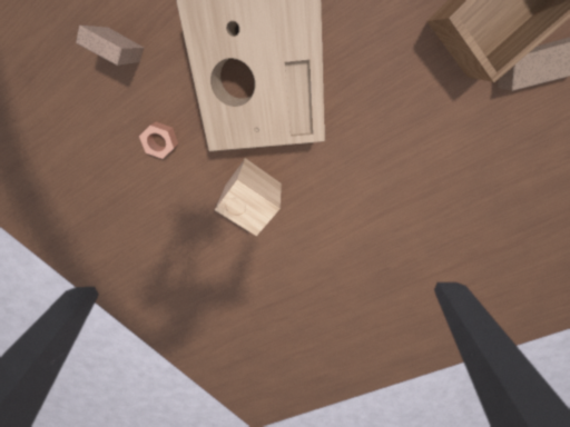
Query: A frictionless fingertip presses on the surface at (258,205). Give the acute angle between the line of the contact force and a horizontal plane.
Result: 90 deg
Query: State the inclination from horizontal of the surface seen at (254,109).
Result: 0 deg
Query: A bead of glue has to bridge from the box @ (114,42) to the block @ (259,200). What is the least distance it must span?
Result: 17.0 cm
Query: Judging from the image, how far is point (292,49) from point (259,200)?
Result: 16.9 cm
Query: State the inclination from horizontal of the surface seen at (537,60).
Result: 0 deg
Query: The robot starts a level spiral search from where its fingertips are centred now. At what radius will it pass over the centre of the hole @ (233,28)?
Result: 8.7 cm
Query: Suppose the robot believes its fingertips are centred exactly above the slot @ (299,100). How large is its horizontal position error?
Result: 1.9 cm
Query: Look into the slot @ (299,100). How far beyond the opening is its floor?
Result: 0.9 cm
